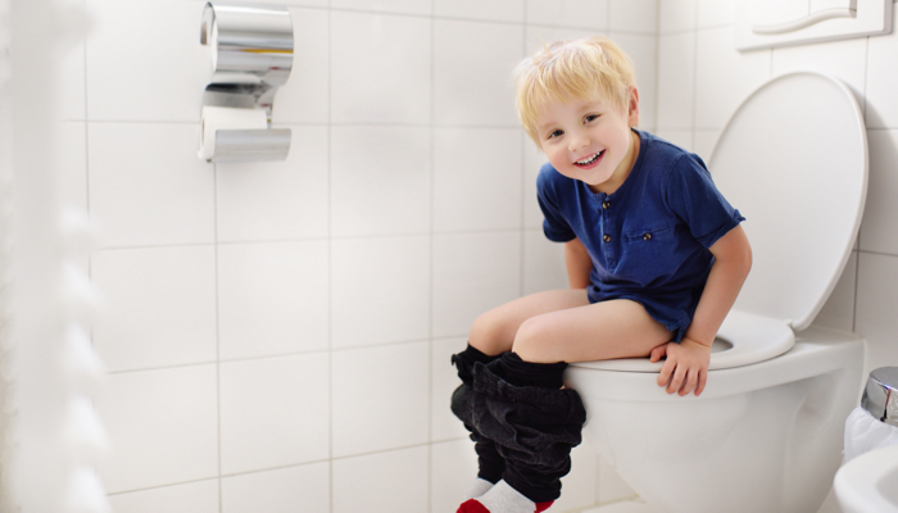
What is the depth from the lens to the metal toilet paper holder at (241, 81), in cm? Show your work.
Edges: (246, 5), (246, 162)
Real size across the line of sight: about 23.0 cm
Size in the image = 162 - 5 = 157 px
Focal length: about 720 px
Distance = focal length * real size / size in the image = 720 * 23.0 / 157 = 105.5 cm
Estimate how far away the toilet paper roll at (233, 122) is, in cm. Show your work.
Edges: (201, 127), (267, 127)
Real size across the line of sight: about 10.0 cm
Size in the image = 267 - 201 = 66 px
Distance = focal length * real size / size in the image = 720 * 10.0 / 66 = 109.1 cm
